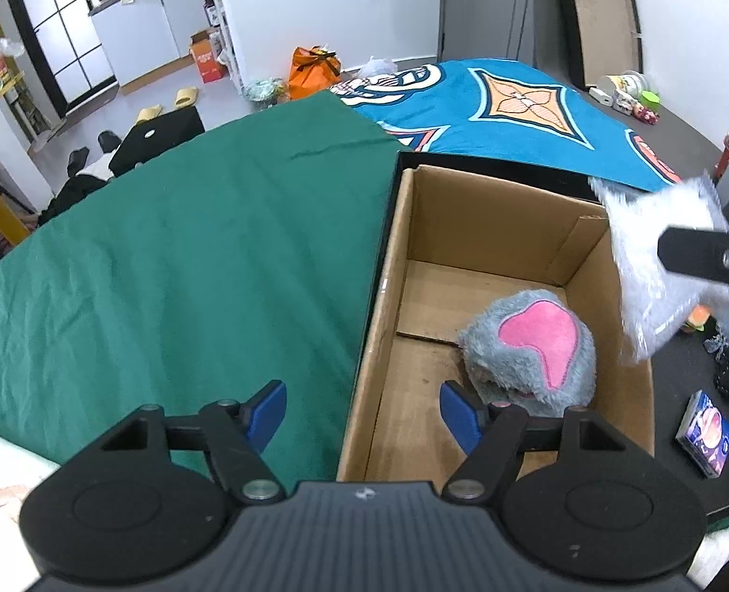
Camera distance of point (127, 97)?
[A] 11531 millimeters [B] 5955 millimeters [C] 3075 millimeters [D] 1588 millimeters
[D] 1588 millimeters
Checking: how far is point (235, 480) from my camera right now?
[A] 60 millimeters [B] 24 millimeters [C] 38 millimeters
[A] 60 millimeters
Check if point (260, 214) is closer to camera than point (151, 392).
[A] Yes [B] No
[B] No
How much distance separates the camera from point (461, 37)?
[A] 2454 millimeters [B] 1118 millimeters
[B] 1118 millimeters
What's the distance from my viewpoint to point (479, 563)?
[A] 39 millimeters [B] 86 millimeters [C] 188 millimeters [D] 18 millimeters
[A] 39 millimeters
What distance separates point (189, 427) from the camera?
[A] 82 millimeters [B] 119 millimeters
[A] 82 millimeters
